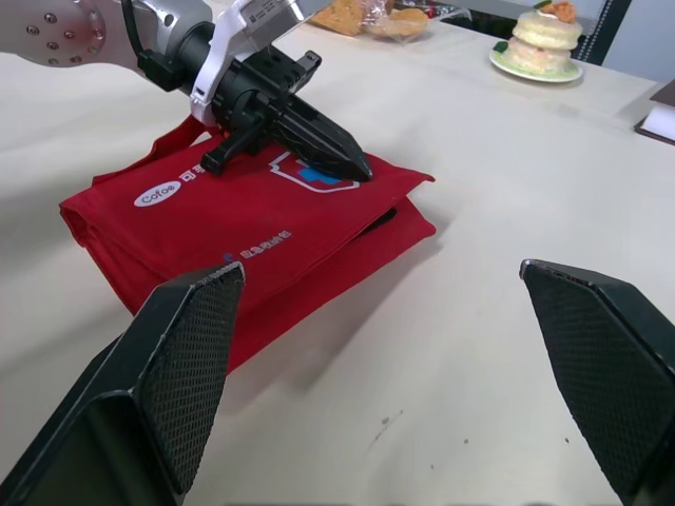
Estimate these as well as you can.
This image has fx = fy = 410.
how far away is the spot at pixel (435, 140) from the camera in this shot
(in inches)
The depth is 15.3 in.

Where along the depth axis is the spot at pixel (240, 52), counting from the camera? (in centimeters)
About 24.3 cm.

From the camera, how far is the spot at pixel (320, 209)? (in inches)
It's about 9.5 in away.

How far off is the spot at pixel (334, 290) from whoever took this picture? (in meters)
It's 0.230 m away.

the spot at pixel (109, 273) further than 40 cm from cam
No

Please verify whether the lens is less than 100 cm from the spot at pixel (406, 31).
Yes

